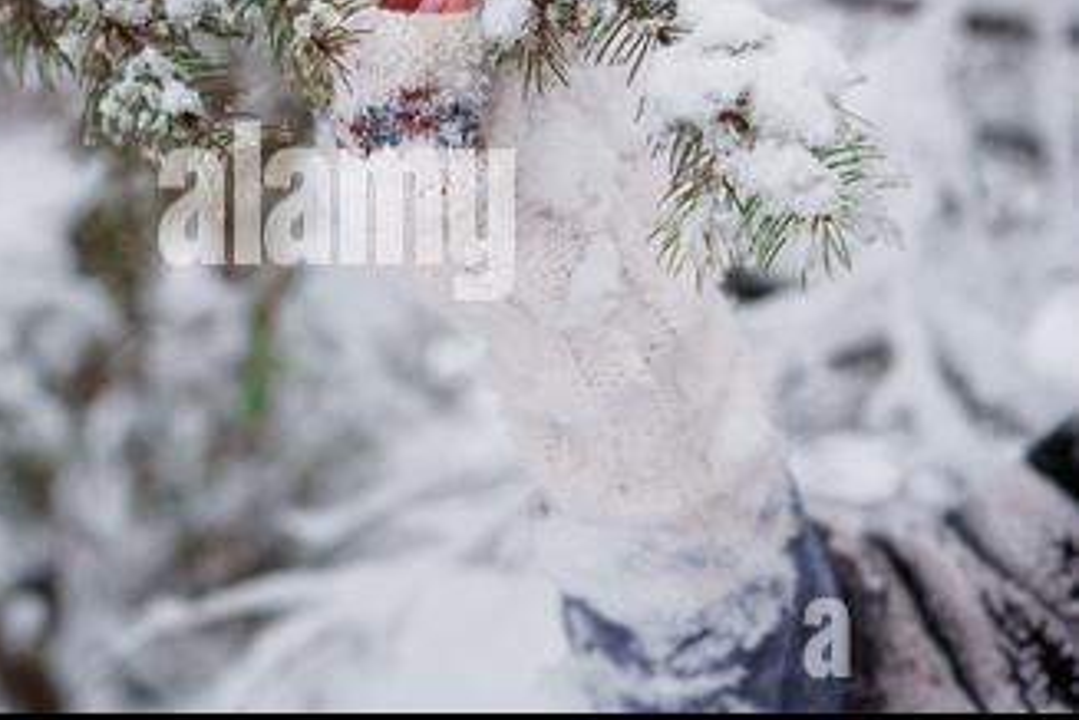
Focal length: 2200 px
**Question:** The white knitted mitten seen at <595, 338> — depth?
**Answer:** 85 centimetres

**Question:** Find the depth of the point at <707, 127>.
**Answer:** 72 centimetres

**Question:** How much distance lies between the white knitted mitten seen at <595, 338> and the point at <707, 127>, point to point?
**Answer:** 15 centimetres

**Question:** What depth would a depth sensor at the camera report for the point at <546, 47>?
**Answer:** 76 centimetres

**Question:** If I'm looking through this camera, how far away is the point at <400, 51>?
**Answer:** 77 centimetres

